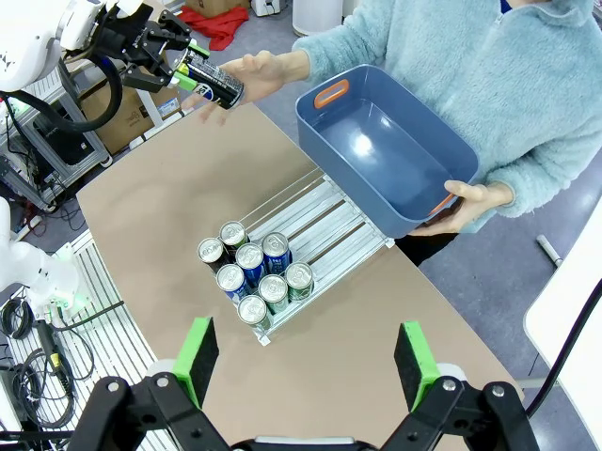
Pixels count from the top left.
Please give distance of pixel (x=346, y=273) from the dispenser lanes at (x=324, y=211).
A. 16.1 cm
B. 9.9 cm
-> A
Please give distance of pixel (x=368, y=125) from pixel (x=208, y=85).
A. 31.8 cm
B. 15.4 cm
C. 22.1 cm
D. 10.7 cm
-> A
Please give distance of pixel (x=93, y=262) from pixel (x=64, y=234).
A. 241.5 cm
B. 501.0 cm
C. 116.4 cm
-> C
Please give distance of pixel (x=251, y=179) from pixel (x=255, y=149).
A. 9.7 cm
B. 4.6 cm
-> A
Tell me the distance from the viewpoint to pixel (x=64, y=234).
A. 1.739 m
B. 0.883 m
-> A
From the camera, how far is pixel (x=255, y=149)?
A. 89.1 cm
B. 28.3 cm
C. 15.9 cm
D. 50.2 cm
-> A
